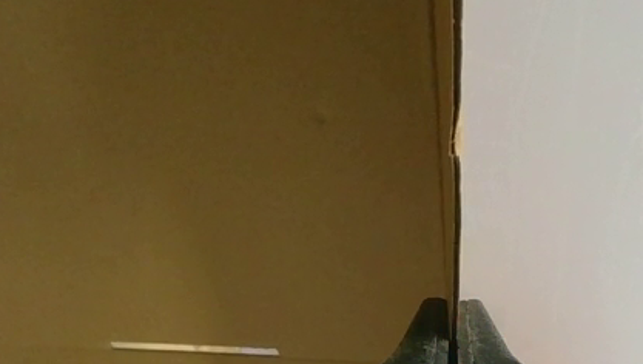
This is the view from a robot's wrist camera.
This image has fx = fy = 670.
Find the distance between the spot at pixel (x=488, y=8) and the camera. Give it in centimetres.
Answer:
approx. 42.6 cm
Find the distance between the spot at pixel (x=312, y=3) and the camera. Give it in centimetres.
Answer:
approx. 17.1 cm
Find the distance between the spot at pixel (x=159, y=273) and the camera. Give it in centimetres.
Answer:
approx. 21.4 cm
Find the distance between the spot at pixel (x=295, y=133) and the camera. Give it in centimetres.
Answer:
approx. 18.4 cm
